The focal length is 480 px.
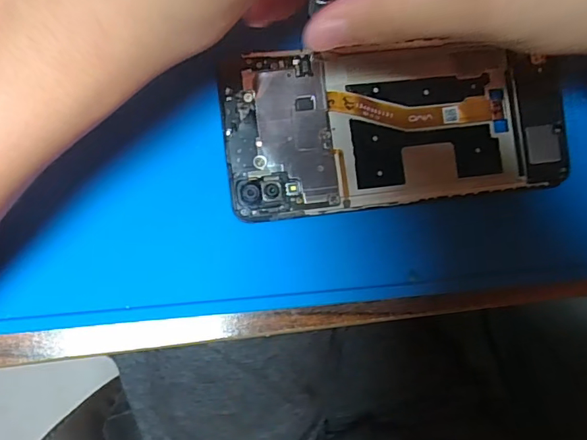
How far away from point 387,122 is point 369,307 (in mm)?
81

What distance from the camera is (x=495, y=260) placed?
0.21m

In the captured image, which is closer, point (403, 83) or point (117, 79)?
point (117, 79)

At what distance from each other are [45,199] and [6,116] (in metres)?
0.08

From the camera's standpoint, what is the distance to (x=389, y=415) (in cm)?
43.0

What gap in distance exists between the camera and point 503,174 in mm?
214

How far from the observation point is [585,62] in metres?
0.22

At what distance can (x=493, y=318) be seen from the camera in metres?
0.49

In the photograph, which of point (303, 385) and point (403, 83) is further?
point (303, 385)

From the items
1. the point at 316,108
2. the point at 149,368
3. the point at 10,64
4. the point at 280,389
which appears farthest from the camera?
the point at 149,368

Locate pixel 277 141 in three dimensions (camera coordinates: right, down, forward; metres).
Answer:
(-0.007, -0.033, 0.201)

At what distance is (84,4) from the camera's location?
0.12 m

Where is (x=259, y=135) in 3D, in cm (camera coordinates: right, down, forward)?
(-1.4, -3.5, 20.1)

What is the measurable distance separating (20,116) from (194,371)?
0.23 m

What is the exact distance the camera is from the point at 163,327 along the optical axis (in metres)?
0.22

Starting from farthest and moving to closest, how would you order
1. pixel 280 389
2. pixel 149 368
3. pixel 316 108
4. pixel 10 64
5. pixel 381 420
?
pixel 381 420 > pixel 149 368 > pixel 280 389 > pixel 316 108 > pixel 10 64

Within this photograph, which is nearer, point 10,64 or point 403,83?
point 10,64

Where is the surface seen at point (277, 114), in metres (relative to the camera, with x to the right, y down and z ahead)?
(-0.007, -0.044, 0.202)

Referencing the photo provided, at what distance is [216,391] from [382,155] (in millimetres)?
201

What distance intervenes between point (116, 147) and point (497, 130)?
0.545 feet

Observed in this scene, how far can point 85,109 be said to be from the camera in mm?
128

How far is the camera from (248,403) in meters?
0.33

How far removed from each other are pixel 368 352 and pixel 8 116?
0.37m
